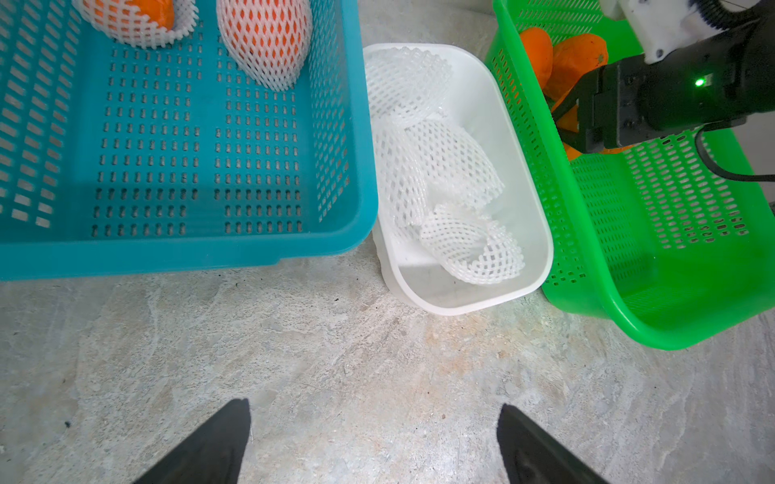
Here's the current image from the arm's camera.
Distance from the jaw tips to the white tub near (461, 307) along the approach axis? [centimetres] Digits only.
10.8
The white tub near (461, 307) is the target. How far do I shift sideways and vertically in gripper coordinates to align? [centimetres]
6.6 to the right / 4.2 down
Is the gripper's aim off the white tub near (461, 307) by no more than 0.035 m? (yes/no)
No
